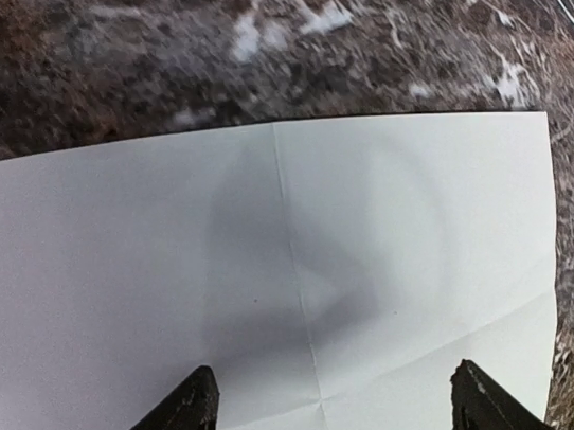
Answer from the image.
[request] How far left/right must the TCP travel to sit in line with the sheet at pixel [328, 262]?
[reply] left 0.2 cm
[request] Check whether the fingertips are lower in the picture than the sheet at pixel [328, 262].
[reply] yes
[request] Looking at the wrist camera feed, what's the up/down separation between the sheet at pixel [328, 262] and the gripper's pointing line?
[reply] up 2.2 cm
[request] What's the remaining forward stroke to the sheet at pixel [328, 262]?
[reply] 3.0 cm
